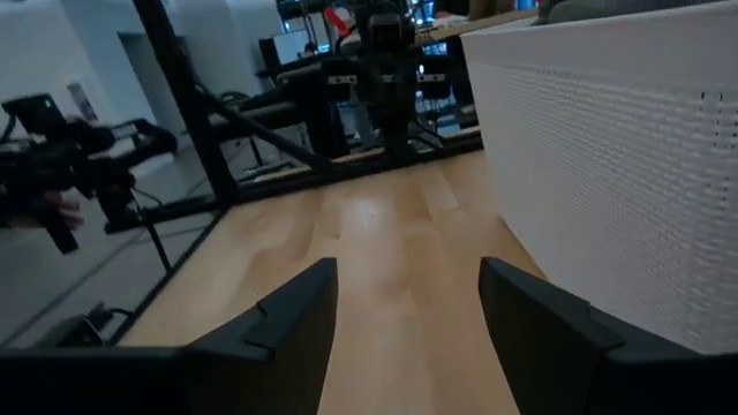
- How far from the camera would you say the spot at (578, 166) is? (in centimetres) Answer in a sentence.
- The distance from the camera to the spot at (578, 166) is 21.5 centimeters.
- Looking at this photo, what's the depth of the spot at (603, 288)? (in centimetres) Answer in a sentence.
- Relative to the camera, the spot at (603, 288) sits at a depth of 22.9 centimeters.
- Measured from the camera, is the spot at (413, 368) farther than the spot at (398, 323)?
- nope
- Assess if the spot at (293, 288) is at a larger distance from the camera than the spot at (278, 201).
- nope
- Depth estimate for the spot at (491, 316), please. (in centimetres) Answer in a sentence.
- From the viewpoint of this photo, the spot at (491, 316) is 9.7 centimeters away.
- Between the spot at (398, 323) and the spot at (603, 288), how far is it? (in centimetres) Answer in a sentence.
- The vector from the spot at (603, 288) to the spot at (398, 323) has a length of 17.3 centimeters.
